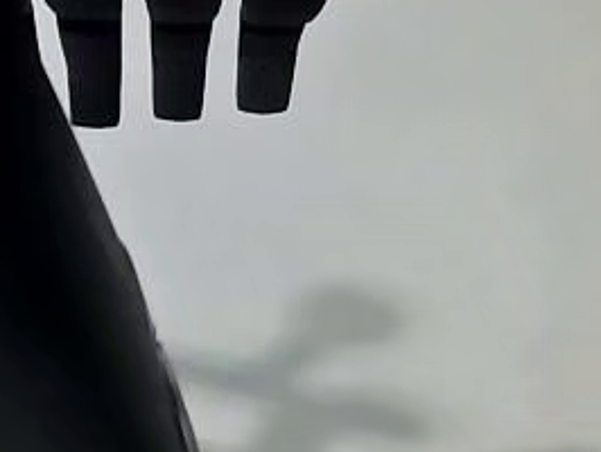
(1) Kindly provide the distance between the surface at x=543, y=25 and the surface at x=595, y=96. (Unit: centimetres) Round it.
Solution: 5
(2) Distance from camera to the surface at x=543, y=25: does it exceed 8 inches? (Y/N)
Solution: Y
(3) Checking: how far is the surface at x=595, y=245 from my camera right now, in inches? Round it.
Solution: 18
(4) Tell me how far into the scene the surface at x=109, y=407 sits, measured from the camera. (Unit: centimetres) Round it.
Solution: 8
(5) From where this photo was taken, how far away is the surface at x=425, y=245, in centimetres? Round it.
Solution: 43
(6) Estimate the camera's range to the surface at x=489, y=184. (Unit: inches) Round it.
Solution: 17
